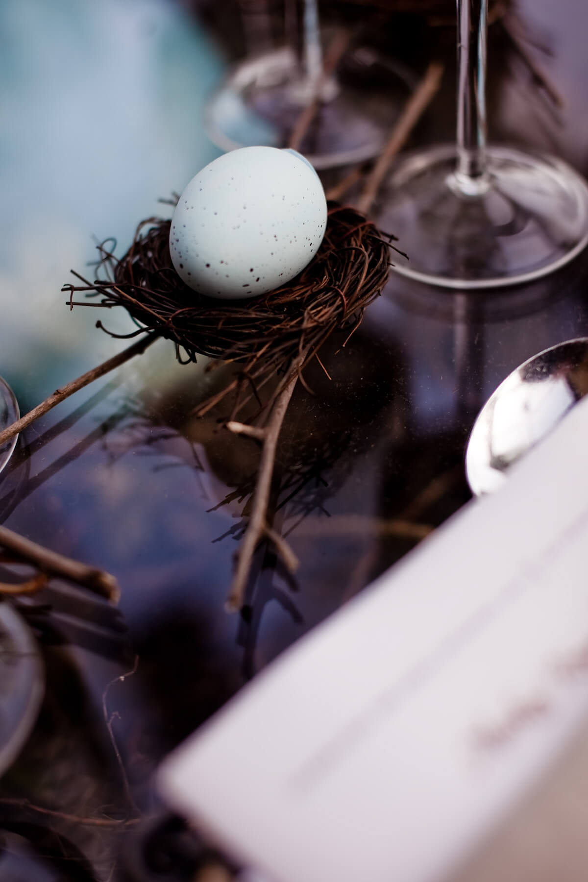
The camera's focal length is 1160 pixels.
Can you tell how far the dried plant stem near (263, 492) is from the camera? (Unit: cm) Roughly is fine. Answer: Approx. 29 centimetres.
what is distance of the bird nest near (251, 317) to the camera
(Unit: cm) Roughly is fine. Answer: Approx. 31 centimetres.
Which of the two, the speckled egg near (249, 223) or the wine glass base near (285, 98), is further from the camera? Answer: The wine glass base.
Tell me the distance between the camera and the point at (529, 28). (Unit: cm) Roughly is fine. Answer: Approx. 48 centimetres.
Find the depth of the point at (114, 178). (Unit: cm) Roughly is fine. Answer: Approx. 43 centimetres.
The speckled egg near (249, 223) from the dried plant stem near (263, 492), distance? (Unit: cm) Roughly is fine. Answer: Approx. 8 centimetres.
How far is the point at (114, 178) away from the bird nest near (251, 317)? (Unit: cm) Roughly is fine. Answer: Approx. 15 centimetres.
